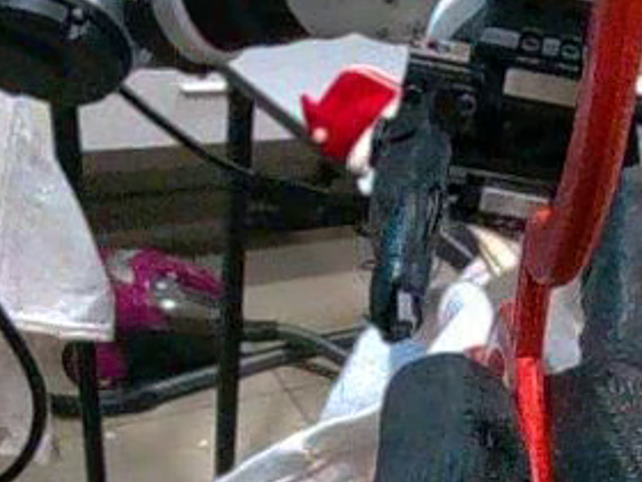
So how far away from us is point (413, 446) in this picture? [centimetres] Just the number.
7.2
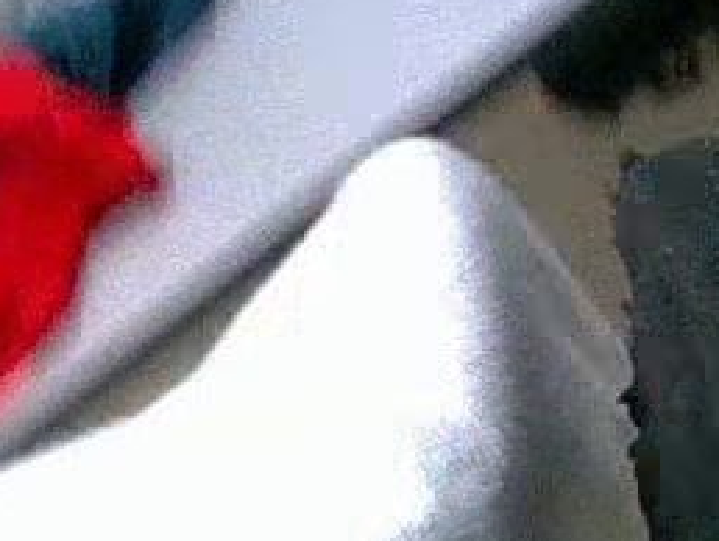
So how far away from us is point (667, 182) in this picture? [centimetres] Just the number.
7.9
